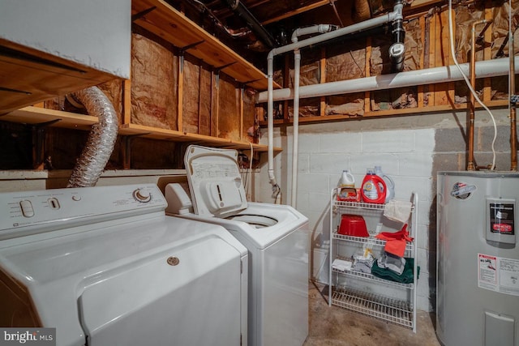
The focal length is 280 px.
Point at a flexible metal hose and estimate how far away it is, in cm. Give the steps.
Position in the image: (95, 138)
Edge pixels: (88, 185), (102, 91)
Size in the image = sqrt((102 - 88)^2 + (185 - 91)^2) = 95 px
Real size ≈ 37.4 cm
Distance = focal length * real size / size in the image = 280 * 37.4 / 95 = 110.2 cm
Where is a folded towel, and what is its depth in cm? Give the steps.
Position in the image: (396, 276)
Edge pixels: (371, 273), (419, 271)
Size in the image = sqrt((419 - 371)^2 + (273 - 271)^2) = 48 px
Real size ≈ 28.6 cm
Distance = focal length * real size / size in the image = 280 * 28.6 / 48 = 166.8 cm
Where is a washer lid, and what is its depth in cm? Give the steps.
Position in the image: (214, 181)
Edge pixels: (199, 146), (229, 215)
Size in the image = sqrt((229 - 199)^2 + (215 - 146)^2) = 75 px
Real size ≈ 39.5 cm
Distance = focal length * real size / size in the image = 280 * 39.5 / 75 = 147.5 cm
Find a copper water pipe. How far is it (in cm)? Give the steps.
Position in the image: (473, 86)
Edge pixels: (469, 170), (477, 21)
Size in the image = sqrt((477 - 469)^2 + (170 - 21)^2) = 149 px
Real size ≈ 84.8 cm
Distance = focal length * real size / size in the image = 280 * 84.8 / 149 = 159.4 cm
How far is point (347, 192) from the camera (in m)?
1.828
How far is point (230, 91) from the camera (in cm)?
203.8
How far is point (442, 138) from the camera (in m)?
1.738
